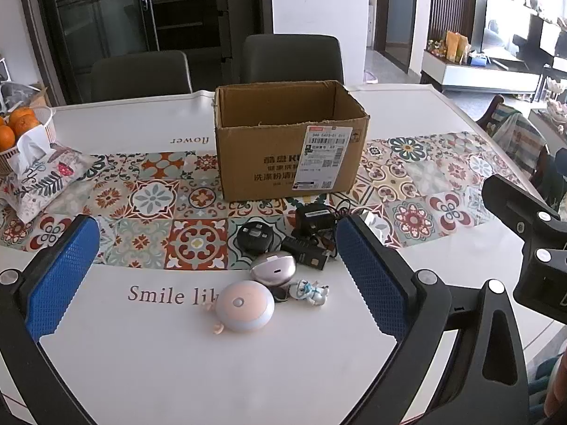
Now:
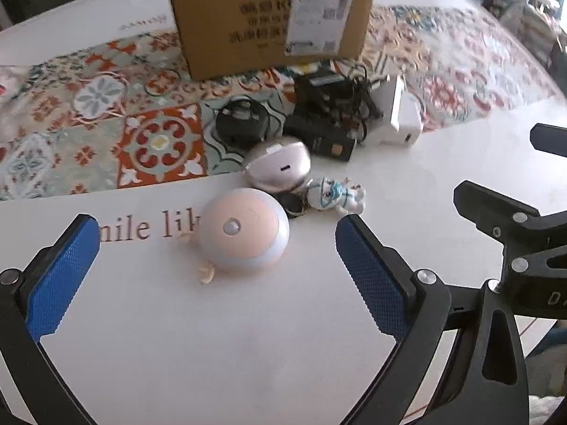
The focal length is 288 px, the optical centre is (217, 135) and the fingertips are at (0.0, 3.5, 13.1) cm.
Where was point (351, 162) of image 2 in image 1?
[324, 270]
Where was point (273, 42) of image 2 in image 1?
[285, 182]
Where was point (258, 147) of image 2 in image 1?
[262, 256]
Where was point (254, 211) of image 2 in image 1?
[254, 294]
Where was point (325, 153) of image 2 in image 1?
[307, 263]
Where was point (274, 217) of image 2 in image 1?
[265, 299]
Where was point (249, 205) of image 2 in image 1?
[250, 290]
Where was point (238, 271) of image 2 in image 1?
[239, 330]
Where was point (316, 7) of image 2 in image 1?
[318, 160]
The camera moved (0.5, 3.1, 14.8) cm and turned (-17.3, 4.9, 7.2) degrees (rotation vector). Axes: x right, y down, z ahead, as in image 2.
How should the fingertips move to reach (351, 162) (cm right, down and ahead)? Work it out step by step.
Match in image 1: (324, 270)
Lens distortion: too large to triangulate
Estimated depth ≈ 25.9 cm
Right of the camera ≈ 13.1 cm
Down from the camera ≈ 2.6 cm
From the fingertips = (right, down, depth) - fingertips = (13.1, 2.6, 25.9) - (0.0, 3.5, 13.1) = (13.1, -0.9, 12.8) cm
Between the fingers? no
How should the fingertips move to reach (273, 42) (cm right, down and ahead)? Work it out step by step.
Match in image 1: (285, 182)
Lens distortion: too large to triangulate
Estimated depth ≈ 31.7 cm
Right of the camera ≈ 6.5 cm
Down from the camera ≈ -10.7 cm
From the fingertips = (right, down, depth) - fingertips = (6.5, -10.7, 31.7) - (0.0, 3.5, 13.1) = (6.5, -14.2, 18.6) cm
Between the fingers? no
